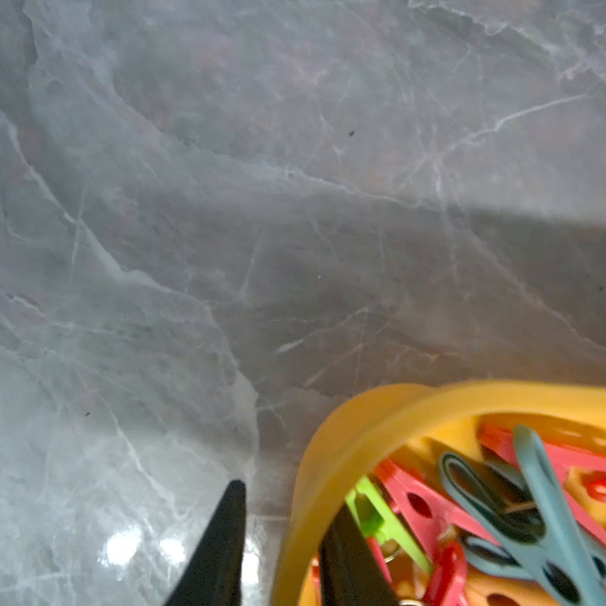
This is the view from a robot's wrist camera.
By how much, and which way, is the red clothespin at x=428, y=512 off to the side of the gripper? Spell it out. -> Right by five centimetres
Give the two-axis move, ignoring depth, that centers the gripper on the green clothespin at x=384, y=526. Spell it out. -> Right by three centimetres / down by two centimetres
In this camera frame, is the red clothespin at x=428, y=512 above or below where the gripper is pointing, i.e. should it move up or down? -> Down
